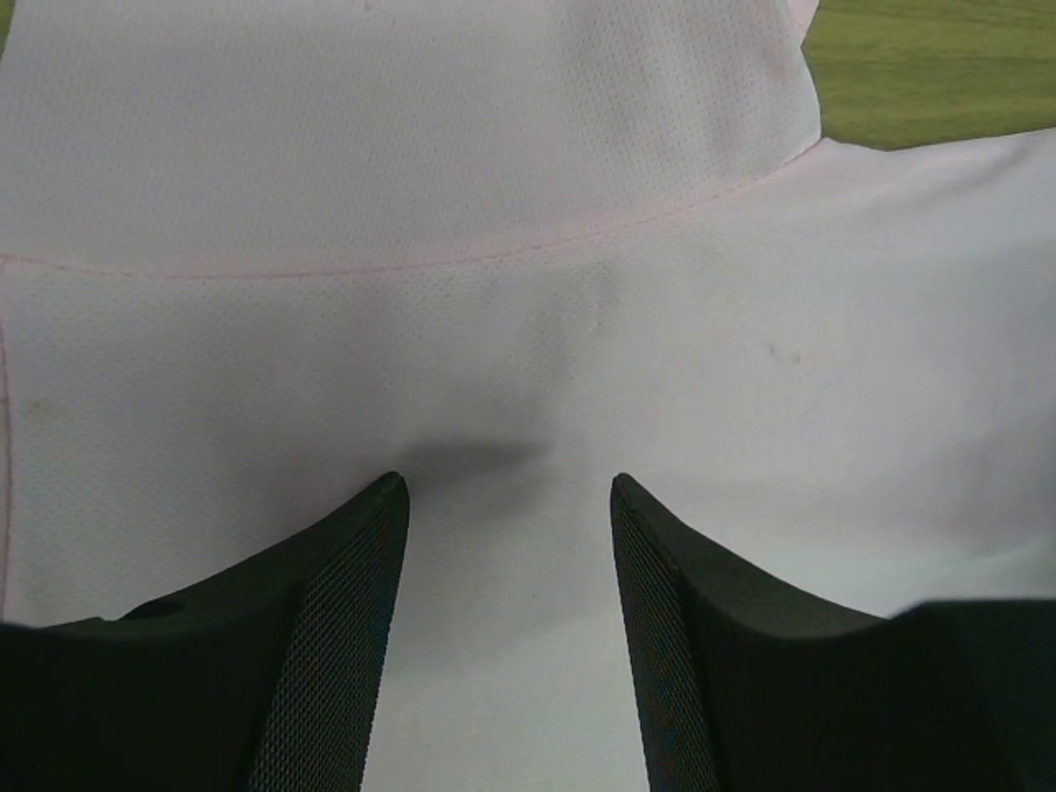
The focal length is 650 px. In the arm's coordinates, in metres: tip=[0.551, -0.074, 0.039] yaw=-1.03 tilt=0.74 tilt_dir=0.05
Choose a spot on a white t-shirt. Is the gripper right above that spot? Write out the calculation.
White t-shirt: at (512, 254)
Spot straight below the gripper: (485, 466)
Offset right in the image ≈ 0.007 m
Offset up in the image ≈ 0.052 m
Image right, in the arm's axes = (cos(yaw), sin(yaw)) = (cos(-1.03), sin(-1.03)) = (0.515, -0.857)
Image up, in the arm's axes = (-sin(yaw), cos(yaw)) = (0.857, 0.515)
Move = offset right * image right + offset up * image up = 0.007 * (0.515, -0.857) + 0.052 * (0.857, 0.515) = (0.048, 0.021) m
Target = tip + move = (0.551, -0.074) + (0.048, 0.021) = (0.599, -0.053) m
Length of the move = sqrt(0.048^2 + 0.021^2) = 0.052 m
Lined up (within 0.02 m)? 0.052 >= 0.02, so no
